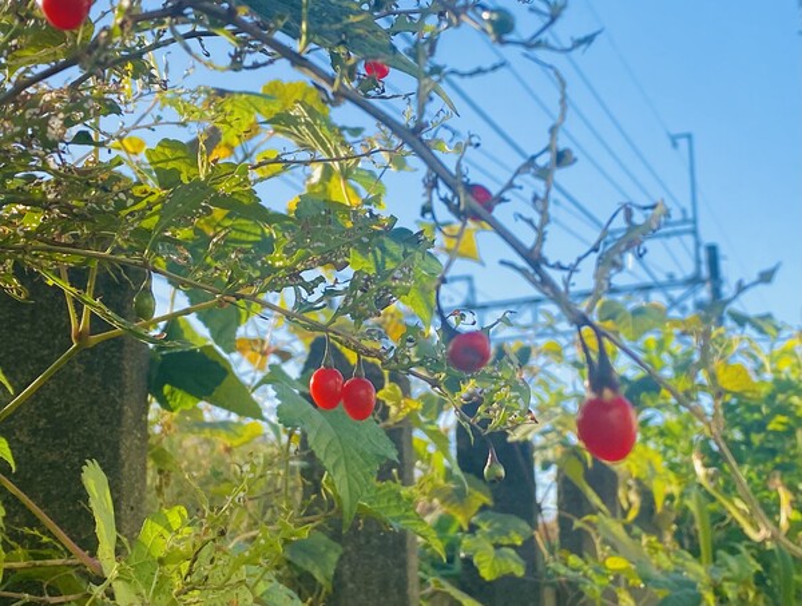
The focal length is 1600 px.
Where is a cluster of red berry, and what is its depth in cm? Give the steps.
Location: (342, 392)
Endpoints: (309, 380), (374, 406)
Size in the image = sqrt((374 - 309)^2 + (406 - 380)^2) = 70 px
Real size: about 1.7 cm
Distance from the camera = focal length * real size / size in the image = 1600 * 1.7 / 70 = 38.9 cm
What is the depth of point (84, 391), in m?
0.396
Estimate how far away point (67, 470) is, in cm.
39.2
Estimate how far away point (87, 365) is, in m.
0.398
